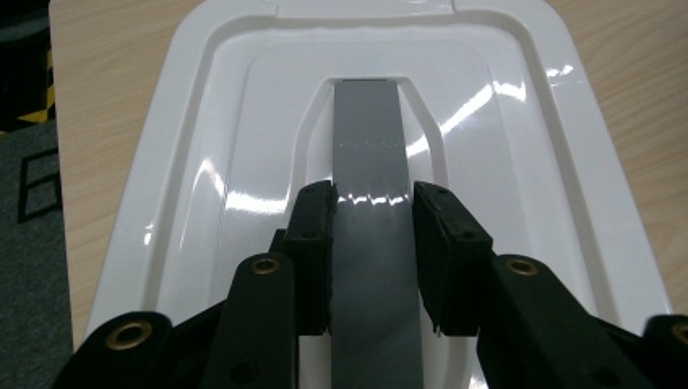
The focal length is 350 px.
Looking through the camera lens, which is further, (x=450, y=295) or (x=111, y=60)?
(x=111, y=60)

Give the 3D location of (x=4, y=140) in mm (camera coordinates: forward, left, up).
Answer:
(1026, 996, 160)

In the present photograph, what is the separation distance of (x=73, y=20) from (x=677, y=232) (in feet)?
1.40

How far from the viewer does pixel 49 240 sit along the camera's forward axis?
88.5 cm

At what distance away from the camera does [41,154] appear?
100.0 centimetres

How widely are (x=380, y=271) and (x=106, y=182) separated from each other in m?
0.19

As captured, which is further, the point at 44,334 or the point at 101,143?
the point at 44,334

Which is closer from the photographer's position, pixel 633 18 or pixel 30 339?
pixel 633 18

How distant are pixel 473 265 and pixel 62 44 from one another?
0.33 meters

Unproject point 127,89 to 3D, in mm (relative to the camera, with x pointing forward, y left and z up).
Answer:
(239, 148, 72)

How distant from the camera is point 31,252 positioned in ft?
2.87

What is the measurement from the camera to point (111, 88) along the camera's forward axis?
0.24 meters

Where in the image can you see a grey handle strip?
[369, 153]

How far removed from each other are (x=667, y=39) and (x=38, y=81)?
149.3 centimetres

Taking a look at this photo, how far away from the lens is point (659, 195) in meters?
0.20

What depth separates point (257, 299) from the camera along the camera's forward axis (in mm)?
61

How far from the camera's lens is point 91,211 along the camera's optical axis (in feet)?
0.65

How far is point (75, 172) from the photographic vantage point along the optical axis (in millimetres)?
211
